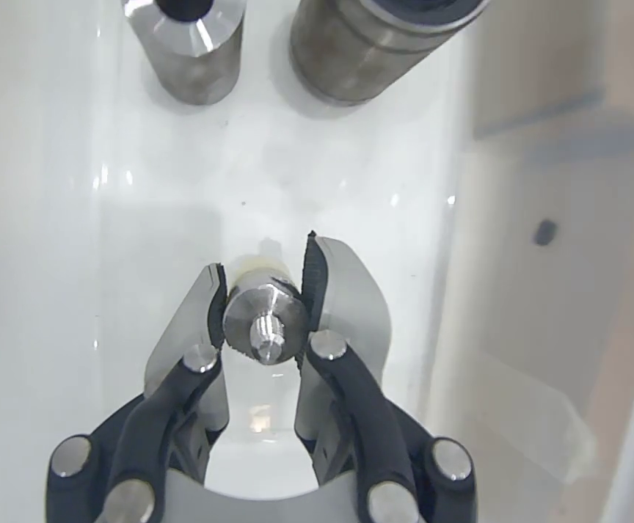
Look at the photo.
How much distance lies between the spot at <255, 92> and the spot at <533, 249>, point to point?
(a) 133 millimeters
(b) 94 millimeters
(a)
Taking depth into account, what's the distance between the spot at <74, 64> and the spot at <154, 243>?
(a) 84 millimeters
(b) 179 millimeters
(a)
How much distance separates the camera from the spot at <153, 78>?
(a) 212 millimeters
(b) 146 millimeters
(b)
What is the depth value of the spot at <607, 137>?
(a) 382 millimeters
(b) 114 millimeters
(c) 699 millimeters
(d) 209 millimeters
(b)
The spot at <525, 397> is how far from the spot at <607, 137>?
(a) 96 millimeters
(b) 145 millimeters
(a)
